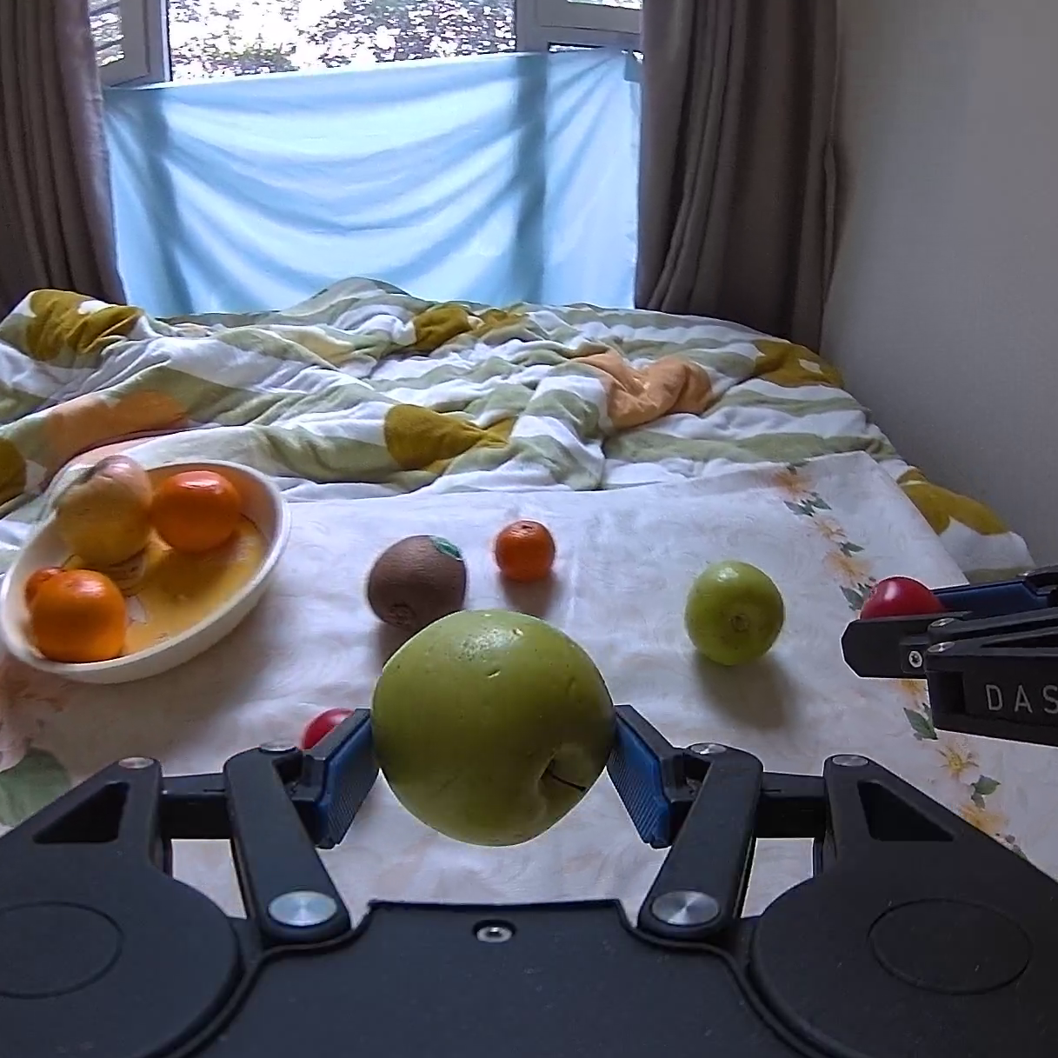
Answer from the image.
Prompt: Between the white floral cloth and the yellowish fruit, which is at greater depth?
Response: white floral cloth

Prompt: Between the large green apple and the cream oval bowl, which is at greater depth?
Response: cream oval bowl

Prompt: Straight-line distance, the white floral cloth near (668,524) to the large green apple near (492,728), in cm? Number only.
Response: 31.9

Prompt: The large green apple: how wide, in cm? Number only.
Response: 4.8

